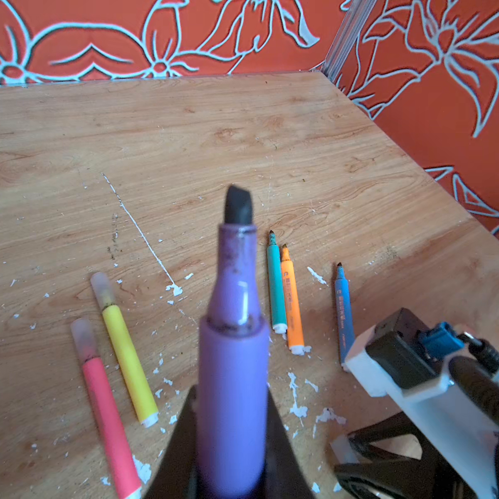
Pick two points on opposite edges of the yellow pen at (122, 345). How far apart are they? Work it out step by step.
Real size: about 13.5 cm
Opposite edges: (97, 272), (151, 425)
Apparent size = sqrt((151 - 97)^2 + (425 - 272)^2) = 162 px
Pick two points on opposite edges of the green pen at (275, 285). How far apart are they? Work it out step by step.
Real size: about 12.0 cm
Opposite edges: (270, 231), (280, 333)
Apparent size = sqrt((280 - 270)^2 + (333 - 231)^2) = 102 px
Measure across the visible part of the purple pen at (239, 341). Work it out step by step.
Real size: about 1.4 cm
Opposite edges: (199, 340), (268, 343)
Apparent size = sqrt((268 - 199)^2 + (343 - 340)^2) = 69 px
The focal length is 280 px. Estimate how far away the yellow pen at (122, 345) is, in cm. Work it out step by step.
Depth = focal length * real size / apparent size = 280 * 13.5 / 162 = 23.3 cm
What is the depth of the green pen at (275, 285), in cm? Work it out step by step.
Depth = focal length * real size / apparent size = 280 * 12.0 / 102 = 32.9 cm
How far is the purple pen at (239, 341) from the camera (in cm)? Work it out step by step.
Depth = focal length * real size / apparent size = 280 * 1.4 / 69 = 5.7 cm
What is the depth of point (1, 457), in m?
0.196
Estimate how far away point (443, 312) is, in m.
0.364
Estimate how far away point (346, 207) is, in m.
0.432
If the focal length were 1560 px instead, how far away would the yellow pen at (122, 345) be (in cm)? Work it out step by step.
Depth = focal length * real size / apparent size = 1560 * 13.5 / 162 = 130.0 cm
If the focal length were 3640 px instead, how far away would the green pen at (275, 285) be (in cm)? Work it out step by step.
Depth = focal length * real size / apparent size = 3640 * 12.0 / 102 = 428.2 cm
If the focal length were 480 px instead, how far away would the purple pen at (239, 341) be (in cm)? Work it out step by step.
Depth = focal length * real size / apparent size = 480 * 1.4 / 69 = 9.7 cm
